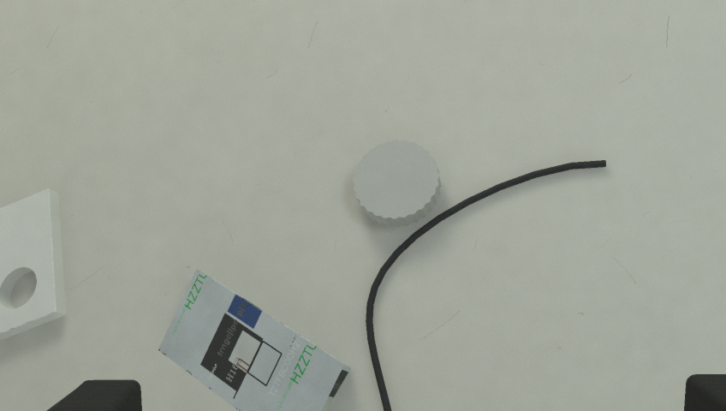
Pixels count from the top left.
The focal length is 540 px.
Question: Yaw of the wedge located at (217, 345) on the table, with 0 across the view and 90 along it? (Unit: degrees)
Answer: About 32°

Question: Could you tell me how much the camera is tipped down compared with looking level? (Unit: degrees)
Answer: About 64°

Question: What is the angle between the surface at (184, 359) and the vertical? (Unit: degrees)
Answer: About 73°

